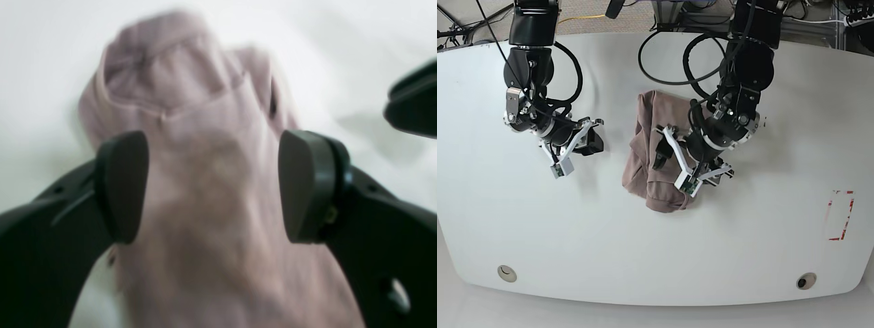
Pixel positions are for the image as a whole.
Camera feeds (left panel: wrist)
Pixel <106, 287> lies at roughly 19.6 cm from the camera.
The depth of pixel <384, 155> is 23.0 cm.
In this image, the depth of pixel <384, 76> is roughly 24.1 cm.
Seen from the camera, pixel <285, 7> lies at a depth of 25.3 cm.
